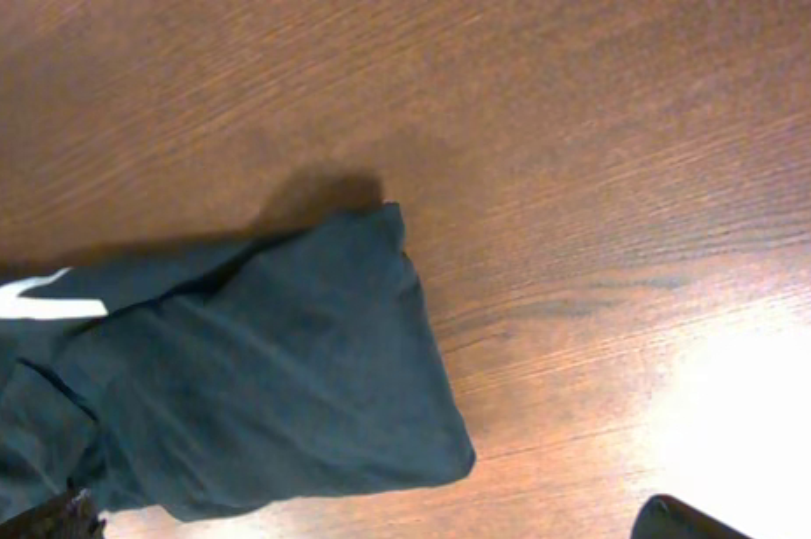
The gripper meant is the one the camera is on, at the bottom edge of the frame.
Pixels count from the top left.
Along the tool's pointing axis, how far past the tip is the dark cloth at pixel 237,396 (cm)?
22.0 centimetres

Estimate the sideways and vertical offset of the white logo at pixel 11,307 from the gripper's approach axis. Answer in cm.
23.1 centimetres left; 7.7 centimetres down

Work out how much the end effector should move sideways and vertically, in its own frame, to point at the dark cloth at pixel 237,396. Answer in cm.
8.0 centimetres left; 11.8 centimetres down

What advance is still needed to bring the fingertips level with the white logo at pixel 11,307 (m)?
0.260 metres

